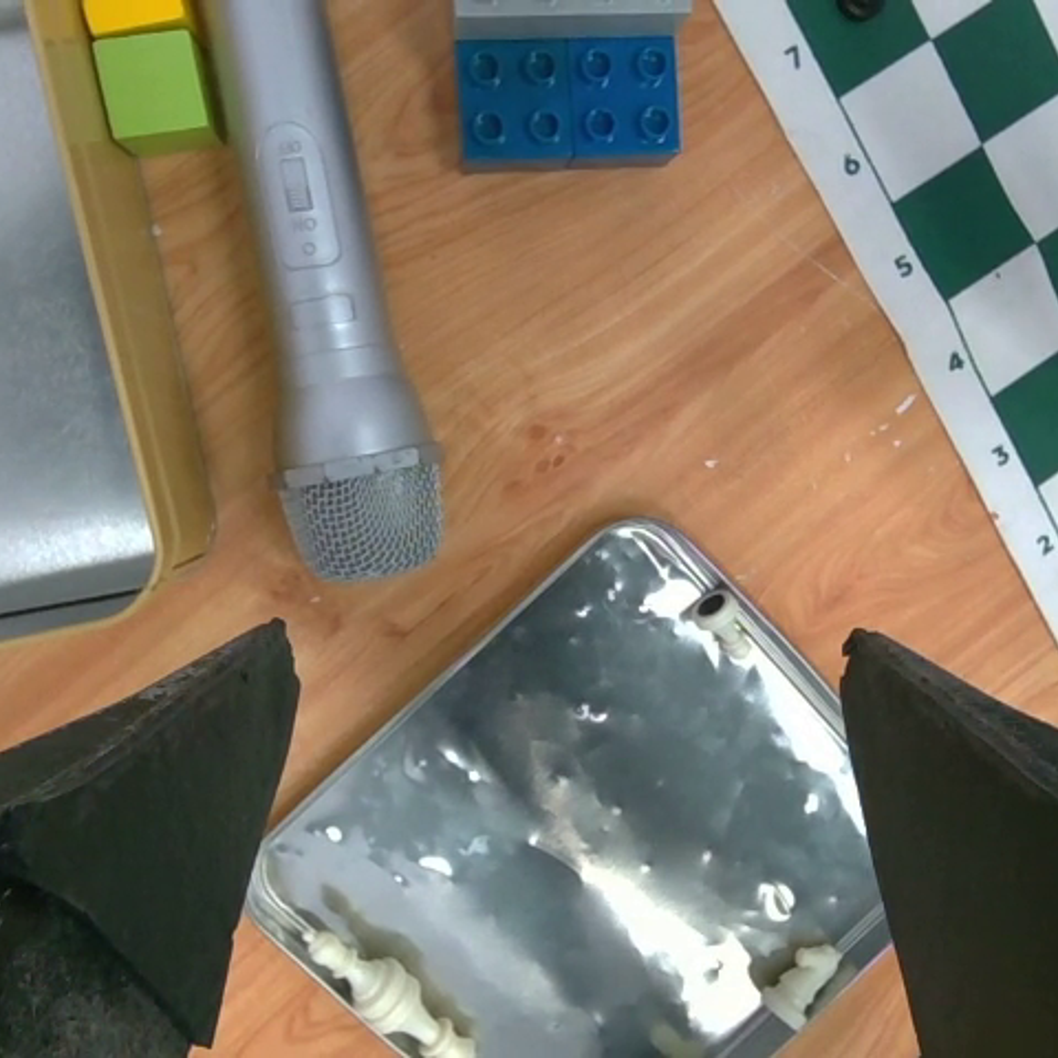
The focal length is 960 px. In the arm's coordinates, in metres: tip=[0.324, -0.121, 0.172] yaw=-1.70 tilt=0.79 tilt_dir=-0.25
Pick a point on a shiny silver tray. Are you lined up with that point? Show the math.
Shiny silver tray: at (583, 838)
Where the gripper would land, going straight down: (509, 536)
Error right in the image ~ 0.026 m
Error up in the image ~ -0.105 m
Image right, in the arm's axes = (cos(yaw), sin(yaw)) = (cos(-1.70), sin(-1.70)) = (-0.129, -0.992)
Image up, in the arm's axes = (-sin(yaw), cos(yaw)) = (0.992, -0.129)
Move = error right * image right + error up * image up = 0.026 * (-0.129, -0.992) + (-0.105) * (0.992, -0.129) = (-0.108, -0.012) m
Target = tip + move = (0.324, -0.121) + (-0.108, -0.012) = (0.216, -0.133) m
Length of the move = sqrt((-0.108)**2 + (-0.012)**2) = 0.109 m
Lined up (within 0.02 m)? 0.109 >= 0.02, so no
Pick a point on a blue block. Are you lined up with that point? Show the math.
Blue block: at (510, 71)
Where the gripper would land, going straight down: (509, 536)
Error right in the image ~ -0.001 m
Error up in the image ~ 0.135 m
Image right, in the arm's axes = (cos(yaw), sin(yaw)) = (cos(-1.70), sin(-1.70)) = (-0.129, -0.992)
Image up, in the arm's axes = (-sin(yaw), cos(yaw)) = (0.992, -0.129)
Move = error right * image right + error up * image up = -0.001 * (-0.129, -0.992) + 0.135 * (0.992, -0.129) = (0.134, -0.016) m
Target = tip + move = (0.324, -0.121) + (0.134, -0.016) = (0.458, -0.137) m
Length of the move = sqrt(0.134**2 + (-0.016)**2) = 0.135 m
Lined up (within 0.02 m)? 0.135 >= 0.02, so no
